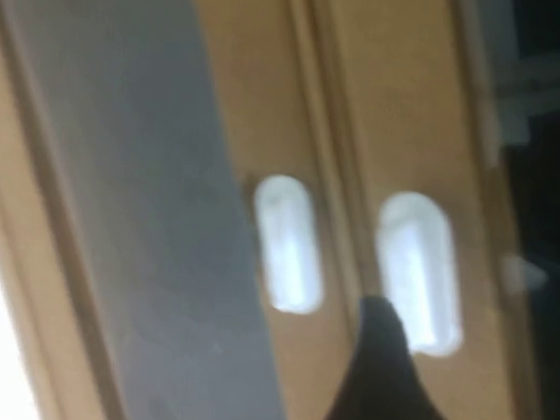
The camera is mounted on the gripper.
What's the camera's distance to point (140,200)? The camera is 198 mm from point (140,200).
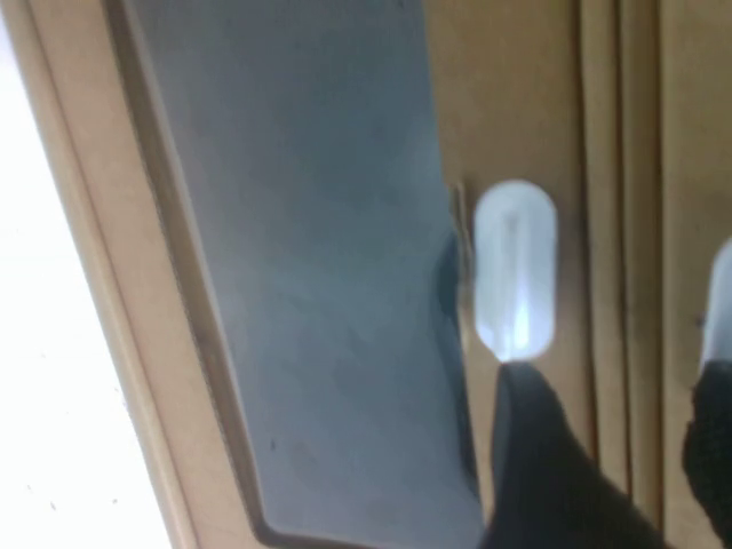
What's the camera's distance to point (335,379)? The camera is 176 mm from point (335,379).
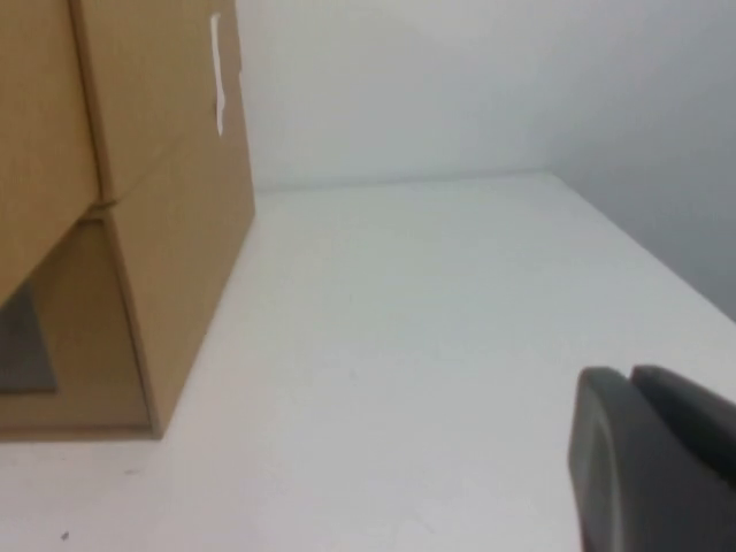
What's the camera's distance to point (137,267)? The camera is 341 mm from point (137,267).
